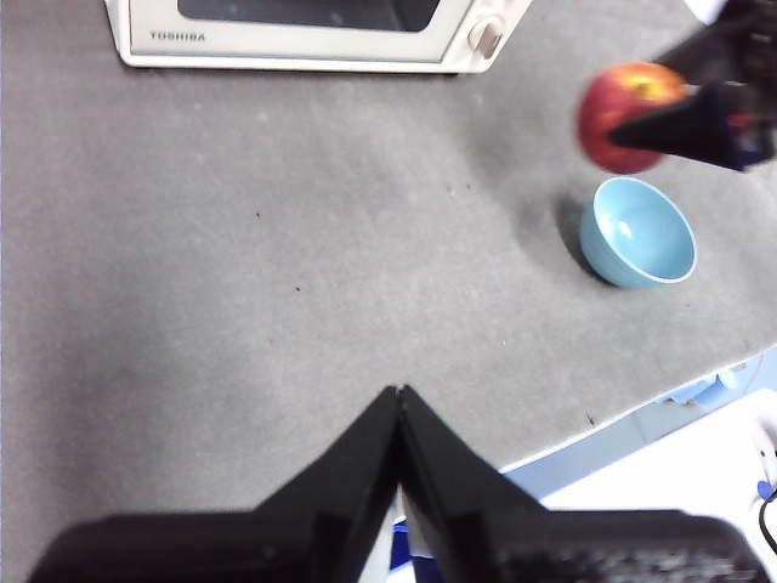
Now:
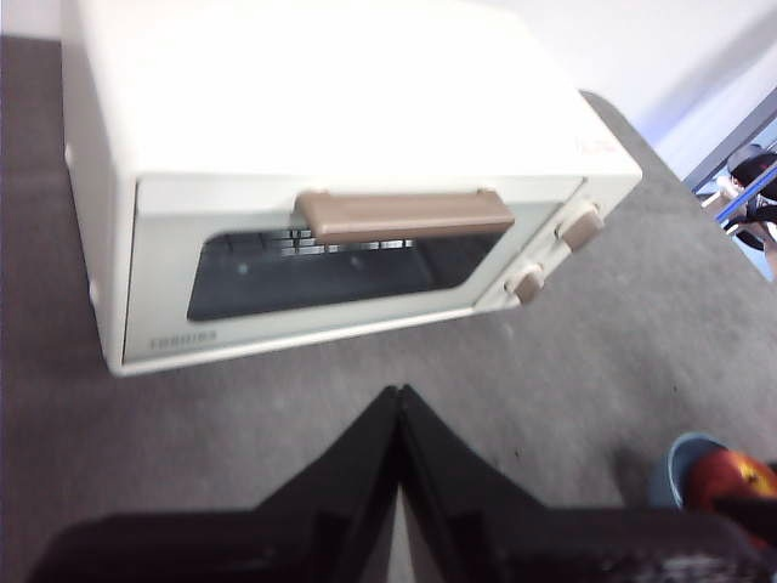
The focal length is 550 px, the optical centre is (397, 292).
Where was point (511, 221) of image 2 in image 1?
out of view
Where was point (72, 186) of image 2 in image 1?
out of view
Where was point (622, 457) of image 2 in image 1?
[565, 204]
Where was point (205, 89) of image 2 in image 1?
out of view
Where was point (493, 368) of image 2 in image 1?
[458, 124]
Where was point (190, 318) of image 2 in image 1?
[180, 11]
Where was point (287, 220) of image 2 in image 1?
out of view
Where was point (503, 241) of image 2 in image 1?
out of view
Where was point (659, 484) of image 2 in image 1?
[586, 212]
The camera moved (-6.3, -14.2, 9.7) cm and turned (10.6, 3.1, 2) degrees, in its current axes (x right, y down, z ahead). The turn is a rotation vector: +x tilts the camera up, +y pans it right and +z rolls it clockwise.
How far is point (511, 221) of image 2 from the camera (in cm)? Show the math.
Match in image 1: out of view, so can't triangulate
Depth by eye: about 34.0 cm
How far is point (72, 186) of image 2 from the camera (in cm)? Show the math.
Match in image 1: out of view, so can't triangulate
Depth by eye: about 44.7 cm
